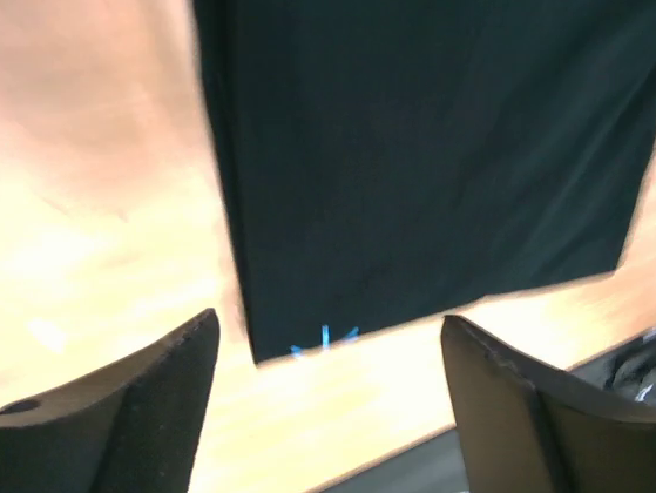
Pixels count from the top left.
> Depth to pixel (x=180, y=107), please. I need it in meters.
0.200 meters.
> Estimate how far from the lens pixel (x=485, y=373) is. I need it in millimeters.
104 millimeters.
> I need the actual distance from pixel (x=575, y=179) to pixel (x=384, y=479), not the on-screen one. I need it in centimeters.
28.3 centimeters.
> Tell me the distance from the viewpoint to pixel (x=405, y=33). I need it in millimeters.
212 millimeters.
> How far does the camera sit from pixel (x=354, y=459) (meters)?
0.361 meters.
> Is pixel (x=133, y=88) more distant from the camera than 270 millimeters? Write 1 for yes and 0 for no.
0
